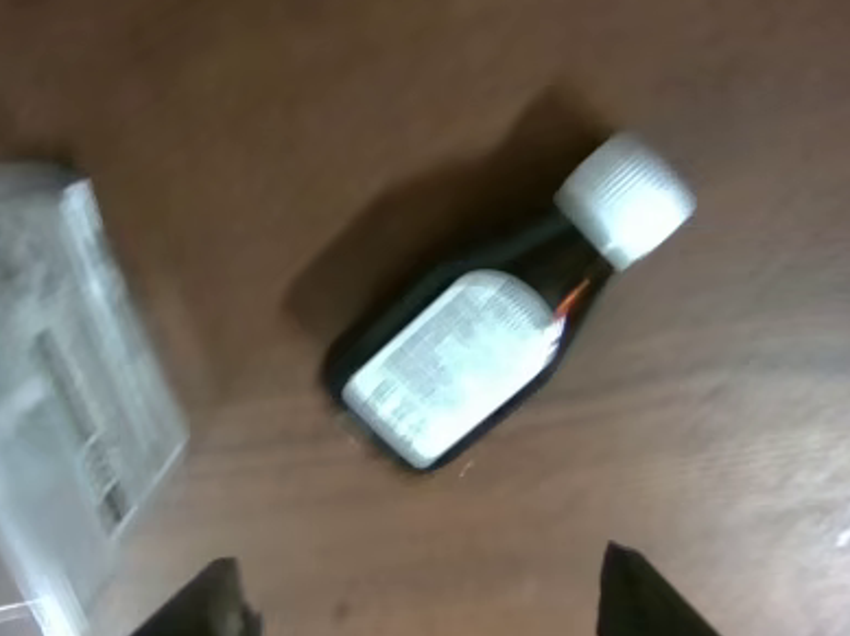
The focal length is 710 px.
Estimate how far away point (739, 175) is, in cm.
20.8
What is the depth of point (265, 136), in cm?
21.9
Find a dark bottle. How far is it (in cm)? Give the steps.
Position in the image: (446, 361)
Opposite edges: (362, 425), (674, 176)
Size in the image = √((674 - 362)² + (425 - 176)²) = 399 px
True size ≈ 11.0 cm
Distance = focal length · true size / size in the image = 710 · 11.0 / 399 = 19.6 cm
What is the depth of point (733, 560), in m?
0.25
